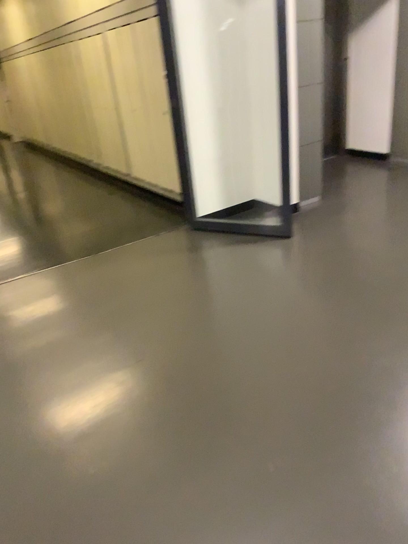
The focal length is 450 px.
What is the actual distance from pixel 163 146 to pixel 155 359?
101 inches

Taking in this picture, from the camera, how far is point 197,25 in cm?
367

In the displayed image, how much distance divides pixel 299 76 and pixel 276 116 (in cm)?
66

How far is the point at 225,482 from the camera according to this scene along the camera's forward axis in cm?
166

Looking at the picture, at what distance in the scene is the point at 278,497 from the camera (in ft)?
5.18

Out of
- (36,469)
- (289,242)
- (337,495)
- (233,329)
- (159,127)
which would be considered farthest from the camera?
(159,127)

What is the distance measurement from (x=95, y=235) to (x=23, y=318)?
1438mm

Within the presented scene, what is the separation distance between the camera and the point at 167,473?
1724 mm

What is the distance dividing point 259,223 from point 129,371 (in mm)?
2144

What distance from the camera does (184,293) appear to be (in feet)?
9.96

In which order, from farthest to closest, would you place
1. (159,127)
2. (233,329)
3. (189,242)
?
1. (159,127)
2. (189,242)
3. (233,329)

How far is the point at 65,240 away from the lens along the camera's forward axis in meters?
4.22

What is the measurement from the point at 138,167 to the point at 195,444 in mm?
3631

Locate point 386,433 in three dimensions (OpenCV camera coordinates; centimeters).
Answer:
(73, 66, 177)

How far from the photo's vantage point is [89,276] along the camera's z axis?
3.46 metres

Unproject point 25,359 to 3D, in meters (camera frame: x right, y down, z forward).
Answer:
(-1.00, 0.53, 2.54)

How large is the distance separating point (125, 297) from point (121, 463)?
55.9 inches

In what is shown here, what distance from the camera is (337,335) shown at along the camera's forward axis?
2.40 meters

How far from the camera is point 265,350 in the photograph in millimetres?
2373

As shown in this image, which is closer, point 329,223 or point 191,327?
point 191,327

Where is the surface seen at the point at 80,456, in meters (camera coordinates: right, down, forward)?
(-0.50, 0.79, 1.85)

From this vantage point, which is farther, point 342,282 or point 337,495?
point 342,282

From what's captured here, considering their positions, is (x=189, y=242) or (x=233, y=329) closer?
(x=233, y=329)
